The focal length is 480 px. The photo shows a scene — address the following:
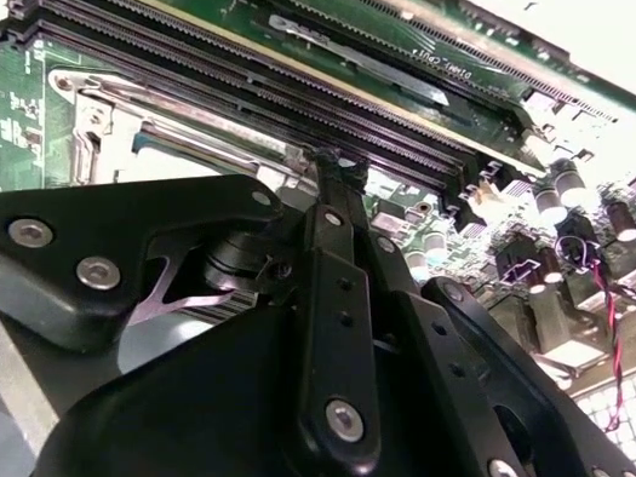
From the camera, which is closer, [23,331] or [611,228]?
[23,331]

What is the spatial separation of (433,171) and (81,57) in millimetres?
115

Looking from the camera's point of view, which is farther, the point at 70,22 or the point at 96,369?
the point at 70,22

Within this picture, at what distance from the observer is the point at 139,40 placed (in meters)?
0.128

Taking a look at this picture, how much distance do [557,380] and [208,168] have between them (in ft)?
0.507

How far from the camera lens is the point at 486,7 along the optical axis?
5.2 centimetres

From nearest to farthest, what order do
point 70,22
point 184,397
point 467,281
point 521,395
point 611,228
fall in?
point 184,397
point 521,395
point 70,22
point 611,228
point 467,281

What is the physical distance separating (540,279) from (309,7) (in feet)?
0.413

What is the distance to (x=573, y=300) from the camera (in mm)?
185

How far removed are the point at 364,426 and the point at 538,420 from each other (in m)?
0.048

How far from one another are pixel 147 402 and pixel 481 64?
118 mm

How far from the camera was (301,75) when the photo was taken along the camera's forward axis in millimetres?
134

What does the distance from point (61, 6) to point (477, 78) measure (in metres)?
0.115

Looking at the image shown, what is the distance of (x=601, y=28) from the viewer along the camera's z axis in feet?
0.174

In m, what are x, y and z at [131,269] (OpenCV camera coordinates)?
(-0.030, 0.005, 0.075)

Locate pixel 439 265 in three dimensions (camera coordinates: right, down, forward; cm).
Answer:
(4.8, 1.1, 19.5)

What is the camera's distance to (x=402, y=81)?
0.117 meters

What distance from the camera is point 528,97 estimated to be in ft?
0.445

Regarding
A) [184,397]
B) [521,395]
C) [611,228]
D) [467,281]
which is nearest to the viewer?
[184,397]

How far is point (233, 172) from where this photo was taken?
6.29 inches

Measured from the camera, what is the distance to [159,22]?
0.128 metres

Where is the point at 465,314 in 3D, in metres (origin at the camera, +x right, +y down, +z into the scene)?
(0.034, 0.017, 0.114)
